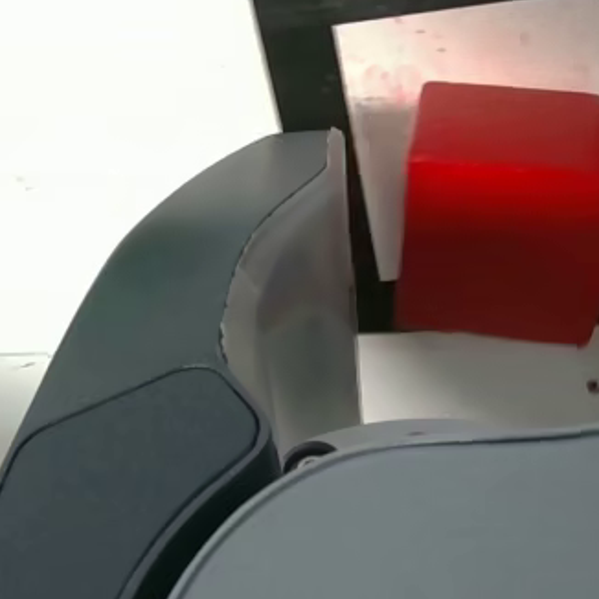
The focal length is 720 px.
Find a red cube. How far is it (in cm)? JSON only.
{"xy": [519, 175], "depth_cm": 13.0}
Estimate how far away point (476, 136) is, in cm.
14.0
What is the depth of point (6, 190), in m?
0.20
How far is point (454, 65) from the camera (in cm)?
16.3
